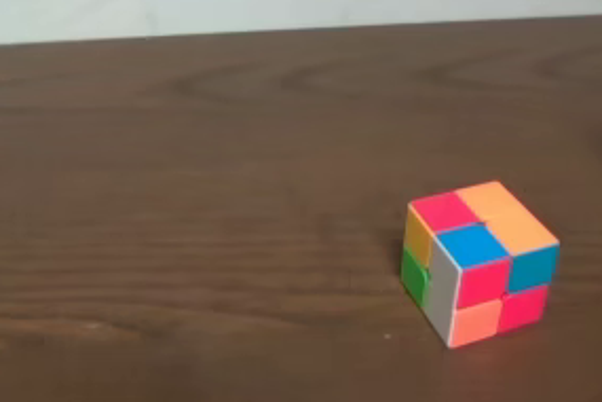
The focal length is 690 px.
Hey, quick question: would the multicoloured cube at pixel 480,250 be too wide for the gripper if the fingers open to 200 millimeters? -> no
Without touching the camera, which way should the multicoloured cube at pixel 480,250 be moved sideways so that it's centred horizontally in the frame? -> left
